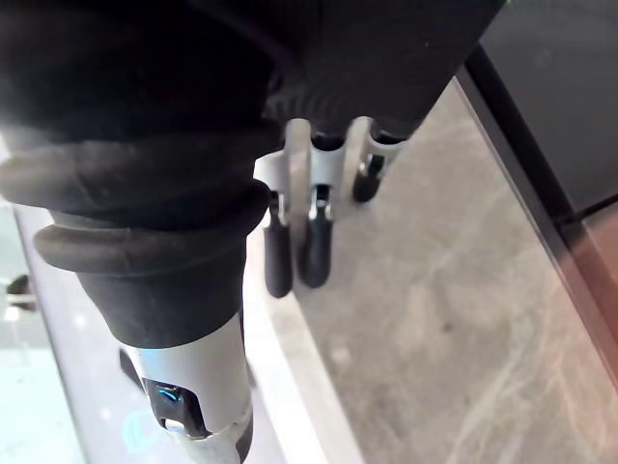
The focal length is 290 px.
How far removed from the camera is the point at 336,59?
0.197 feet

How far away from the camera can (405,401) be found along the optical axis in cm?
14.3

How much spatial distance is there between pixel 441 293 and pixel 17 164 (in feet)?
0.570

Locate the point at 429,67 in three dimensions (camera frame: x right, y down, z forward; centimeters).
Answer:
(2.9, -4.1, 6.7)

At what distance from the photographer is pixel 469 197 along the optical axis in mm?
186

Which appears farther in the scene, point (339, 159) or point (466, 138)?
point (466, 138)

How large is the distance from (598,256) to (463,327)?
0.132 metres

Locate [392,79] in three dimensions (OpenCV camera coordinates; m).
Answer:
(0.022, -0.040, 0.070)

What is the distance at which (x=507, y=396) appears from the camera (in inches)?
6.15

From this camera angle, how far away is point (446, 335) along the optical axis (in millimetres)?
157

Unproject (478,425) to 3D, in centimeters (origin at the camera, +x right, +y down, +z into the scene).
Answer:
(8.9, 9.0, 14.8)

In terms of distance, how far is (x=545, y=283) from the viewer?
0.602ft

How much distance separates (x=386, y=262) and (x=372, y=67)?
110mm

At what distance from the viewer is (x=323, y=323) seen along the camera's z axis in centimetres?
14.3

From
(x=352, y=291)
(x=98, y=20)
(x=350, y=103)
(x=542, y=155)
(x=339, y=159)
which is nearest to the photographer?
(x=98, y=20)

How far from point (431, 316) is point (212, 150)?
0.148m

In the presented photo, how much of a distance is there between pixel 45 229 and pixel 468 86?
0.259 metres

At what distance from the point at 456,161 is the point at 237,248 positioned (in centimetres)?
18.0

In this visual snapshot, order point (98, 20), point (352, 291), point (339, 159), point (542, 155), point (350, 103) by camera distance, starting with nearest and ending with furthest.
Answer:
point (98, 20), point (350, 103), point (339, 159), point (352, 291), point (542, 155)

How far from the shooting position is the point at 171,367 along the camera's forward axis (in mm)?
67

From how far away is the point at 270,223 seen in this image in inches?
4.81

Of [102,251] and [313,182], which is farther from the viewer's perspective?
[313,182]

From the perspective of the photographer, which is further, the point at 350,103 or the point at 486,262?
the point at 486,262
